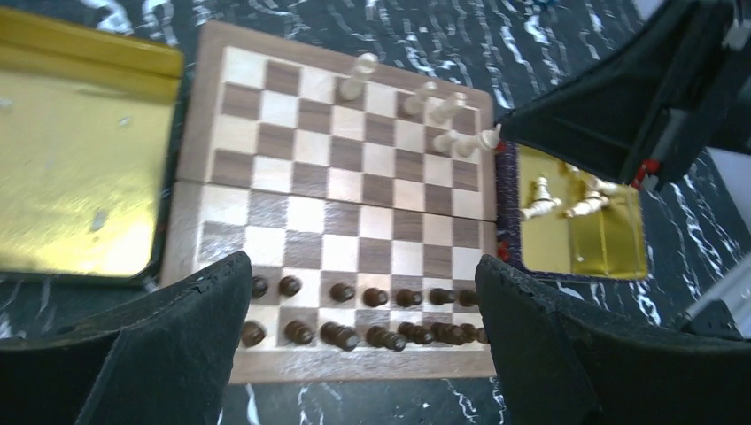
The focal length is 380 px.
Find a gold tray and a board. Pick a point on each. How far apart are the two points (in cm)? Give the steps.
Gold tray: pixel (89, 81), depth: about 29.4 cm
Board: pixel (316, 186), depth: about 32.0 cm
Gap across the image: about 19.1 cm
Depth gap = 32.0 - 29.4 = 2.6 cm
Straight-line distance = sqrt(gap across the image^2 + depth gap^2) = sqrt(19.1^2 + 2.6^2) = 19.3 cm
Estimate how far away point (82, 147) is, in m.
0.284
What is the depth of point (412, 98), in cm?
35.7
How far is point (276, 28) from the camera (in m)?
0.365
